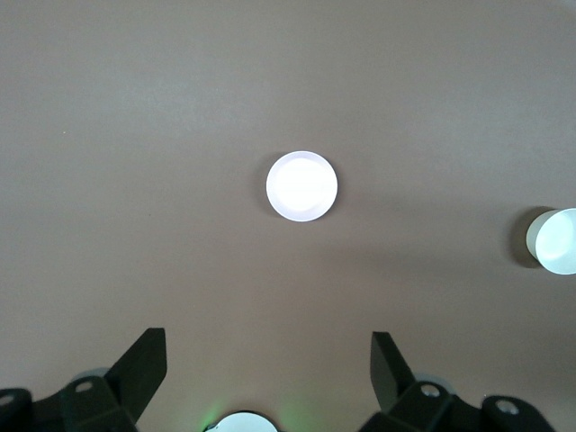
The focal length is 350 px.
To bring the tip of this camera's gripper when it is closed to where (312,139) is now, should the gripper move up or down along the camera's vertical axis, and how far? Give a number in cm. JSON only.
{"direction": "up", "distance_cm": 20.5}

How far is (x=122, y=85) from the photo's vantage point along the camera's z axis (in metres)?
0.603

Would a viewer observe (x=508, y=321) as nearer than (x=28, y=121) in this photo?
No

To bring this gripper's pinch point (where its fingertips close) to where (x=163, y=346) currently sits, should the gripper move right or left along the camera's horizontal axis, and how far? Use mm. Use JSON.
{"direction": "left", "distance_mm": 45}

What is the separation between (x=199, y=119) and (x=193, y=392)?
543mm

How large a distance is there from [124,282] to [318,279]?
373mm

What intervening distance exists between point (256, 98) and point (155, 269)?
1.211ft

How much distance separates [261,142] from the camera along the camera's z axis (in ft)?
2.027

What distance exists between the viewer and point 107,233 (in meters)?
0.653

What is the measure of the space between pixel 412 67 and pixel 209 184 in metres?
0.406

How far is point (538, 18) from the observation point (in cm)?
57.1

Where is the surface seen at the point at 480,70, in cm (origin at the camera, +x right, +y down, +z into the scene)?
(32.2, -25.4, 58.7)

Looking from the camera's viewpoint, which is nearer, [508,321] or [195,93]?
[195,93]

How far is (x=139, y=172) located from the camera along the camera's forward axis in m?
0.630

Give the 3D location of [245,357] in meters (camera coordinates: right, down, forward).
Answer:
(-0.091, 0.275, 0.695)

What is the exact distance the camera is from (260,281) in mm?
665

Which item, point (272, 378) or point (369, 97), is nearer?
point (369, 97)

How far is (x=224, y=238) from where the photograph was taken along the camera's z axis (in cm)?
65.1

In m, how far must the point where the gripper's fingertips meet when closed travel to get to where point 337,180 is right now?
0.491

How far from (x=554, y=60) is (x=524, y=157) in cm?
16.4

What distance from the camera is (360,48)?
58.5cm

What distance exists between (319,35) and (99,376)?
23.70 inches

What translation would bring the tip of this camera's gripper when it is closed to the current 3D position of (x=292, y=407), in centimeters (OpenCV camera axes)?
(1.3, 32.3, 54.8)

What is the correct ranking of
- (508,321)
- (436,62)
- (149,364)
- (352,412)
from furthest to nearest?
(352,412) > (508,321) > (436,62) > (149,364)

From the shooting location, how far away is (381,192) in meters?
0.630

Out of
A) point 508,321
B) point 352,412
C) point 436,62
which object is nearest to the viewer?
point 436,62

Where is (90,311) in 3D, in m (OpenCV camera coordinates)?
(-0.395, 0.182, 0.683)
